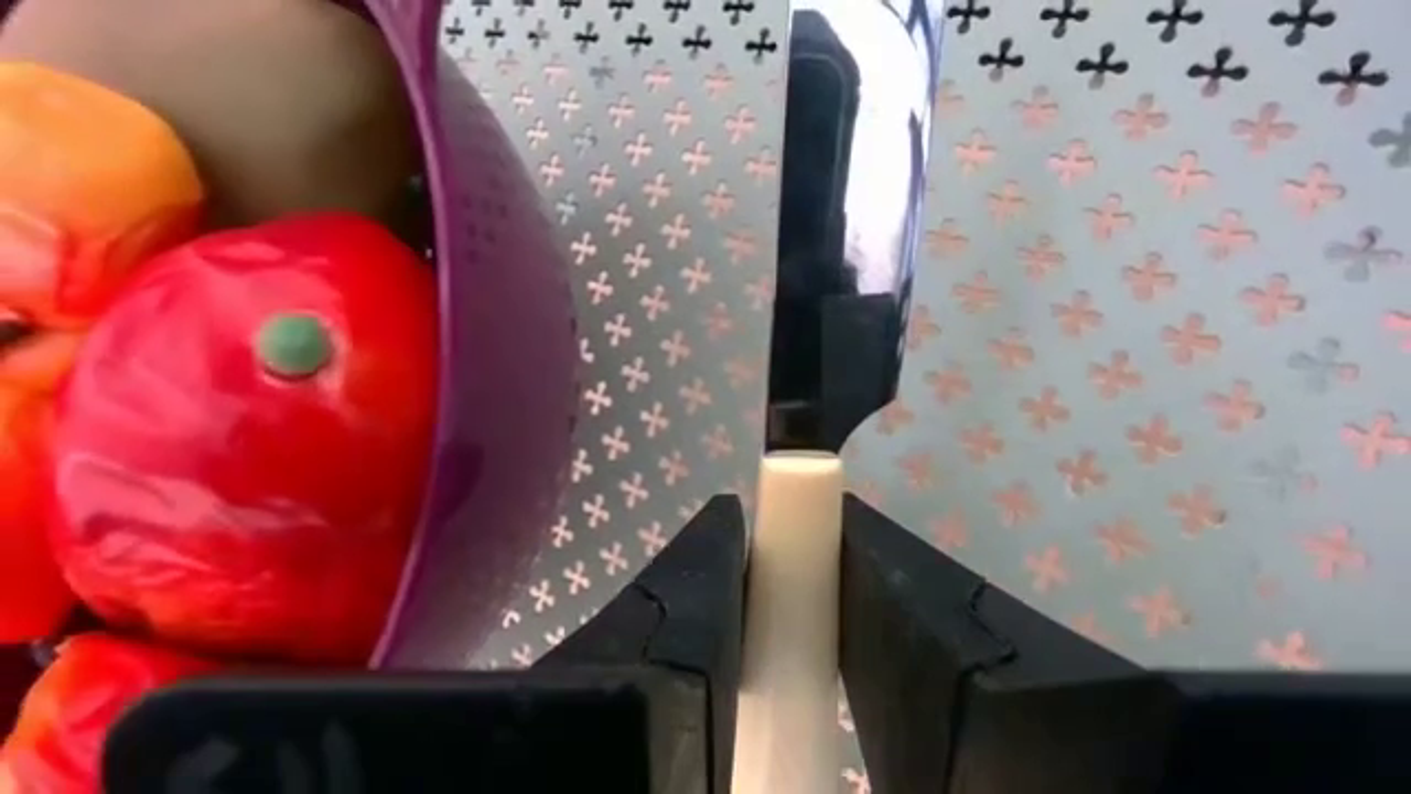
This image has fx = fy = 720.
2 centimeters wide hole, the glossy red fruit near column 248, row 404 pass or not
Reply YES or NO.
NO.
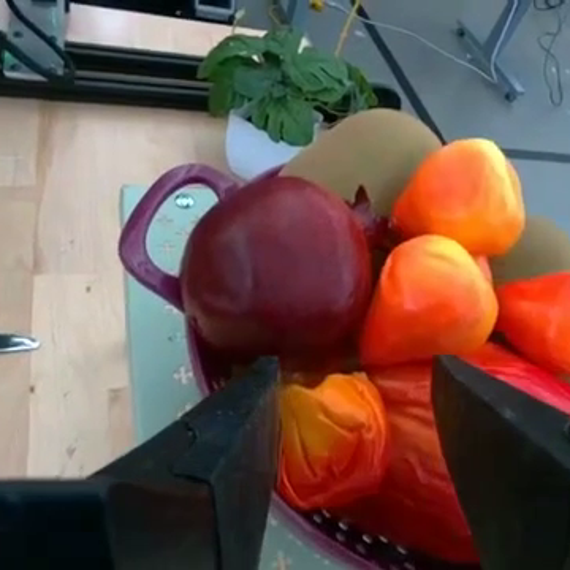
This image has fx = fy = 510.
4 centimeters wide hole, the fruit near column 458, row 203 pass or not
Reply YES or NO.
YES.
